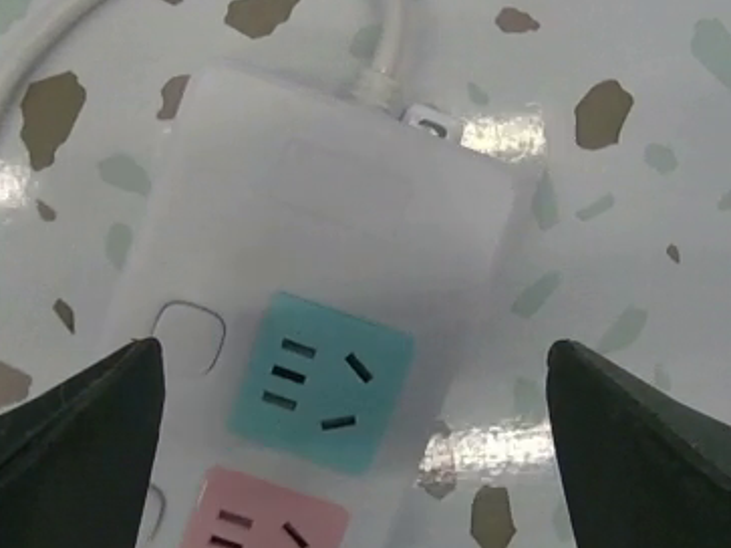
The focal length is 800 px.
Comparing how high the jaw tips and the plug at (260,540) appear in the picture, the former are higher.
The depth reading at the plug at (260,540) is 17.9 centimetres.
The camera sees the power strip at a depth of 17.4 centimetres.
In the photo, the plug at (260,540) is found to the left of the gripper.
